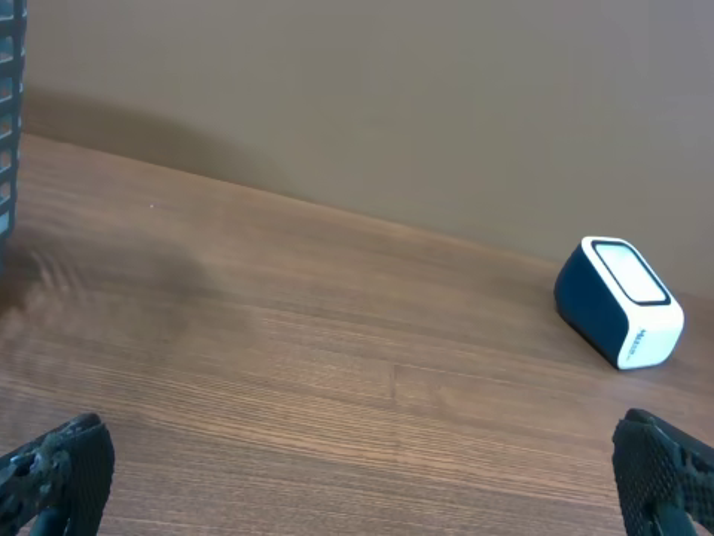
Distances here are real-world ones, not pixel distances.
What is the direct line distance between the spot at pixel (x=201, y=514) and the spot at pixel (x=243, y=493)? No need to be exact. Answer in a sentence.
The spot at pixel (x=243, y=493) lies at a distance from the spot at pixel (x=201, y=514) of about 24 mm.
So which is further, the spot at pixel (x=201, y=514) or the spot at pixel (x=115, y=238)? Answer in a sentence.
Of the spot at pixel (x=201, y=514) and the spot at pixel (x=115, y=238), the one sitting further away is the spot at pixel (x=115, y=238).
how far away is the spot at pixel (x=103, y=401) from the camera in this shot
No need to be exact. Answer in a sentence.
From the viewpoint of this photo, the spot at pixel (x=103, y=401) is 293 mm away.
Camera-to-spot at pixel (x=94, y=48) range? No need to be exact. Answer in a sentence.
Along the camera's viewing axis, the spot at pixel (x=94, y=48) is 539 mm out.
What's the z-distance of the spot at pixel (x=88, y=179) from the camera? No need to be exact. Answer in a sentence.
The spot at pixel (x=88, y=179) is at a depth of 525 mm.
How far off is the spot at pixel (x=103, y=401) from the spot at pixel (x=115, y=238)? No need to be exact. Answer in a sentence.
The actual distance between the spot at pixel (x=115, y=238) and the spot at pixel (x=103, y=401) is close to 197 mm.
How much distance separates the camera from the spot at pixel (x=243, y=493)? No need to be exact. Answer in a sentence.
Along the camera's viewing axis, the spot at pixel (x=243, y=493) is 265 mm out.
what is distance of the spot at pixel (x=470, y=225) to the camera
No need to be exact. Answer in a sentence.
Along the camera's viewing axis, the spot at pixel (x=470, y=225) is 644 mm out.
